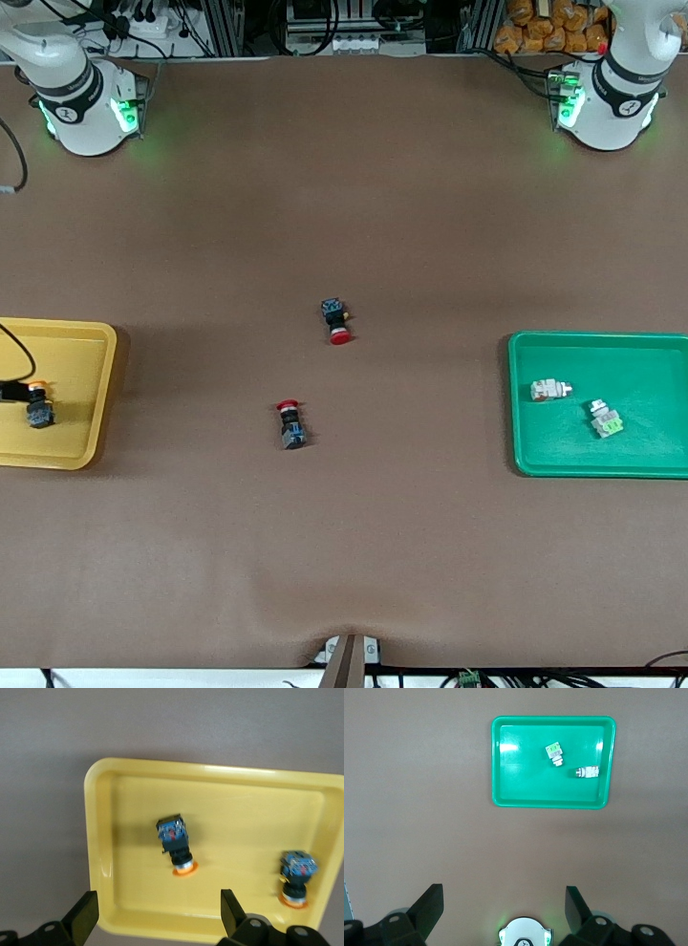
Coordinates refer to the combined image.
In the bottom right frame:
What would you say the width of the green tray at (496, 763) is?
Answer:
33.8 cm
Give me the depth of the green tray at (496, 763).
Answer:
60.5 cm
